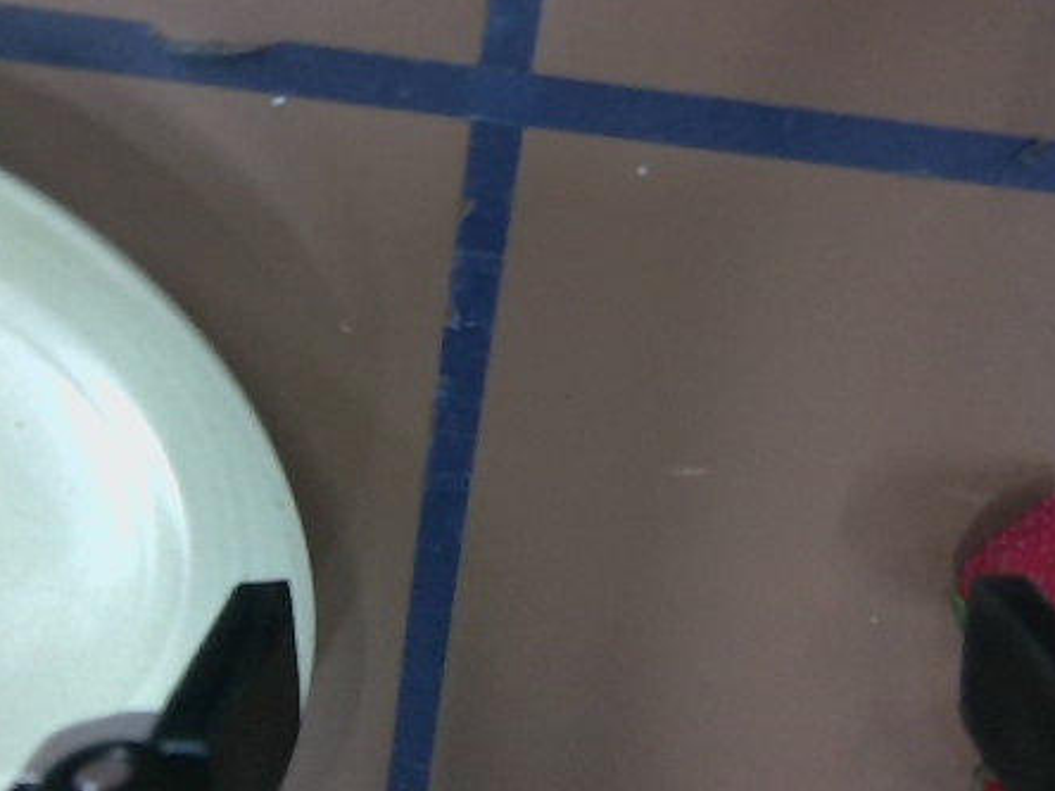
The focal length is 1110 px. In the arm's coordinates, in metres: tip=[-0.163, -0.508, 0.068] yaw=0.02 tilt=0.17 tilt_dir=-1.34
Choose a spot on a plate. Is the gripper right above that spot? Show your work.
Plate: pixel (29, 488)
Spot straight below the gripper: (597, 396)
Error right in the image ≈ -0.114 m
Error up in the image ≈ -0.014 m
Image right, in the arm's axes = (cos(yaw), sin(yaw)) = (cos(0.02), sin(0.02)) = (1.000, 0.020)
Image up, in the arm's axes = (-sin(yaw), cos(yaw)) = (-0.020, 1.000)
Move = error right × image right + error up × image up = -0.114 × (1.000, 0.020) + (-0.014) × (-0.020, 1.000) = (-0.114, -0.016) m
Target = tip + move = (-0.163, -0.508) + (-0.114, -0.016) = (-0.277, -0.524) m
Length of the move = √((-0.114)² + (-0.016)²) = 0.115 m
Lined up (within 0.02 m)? 0.115 ≥ 0.02, so no
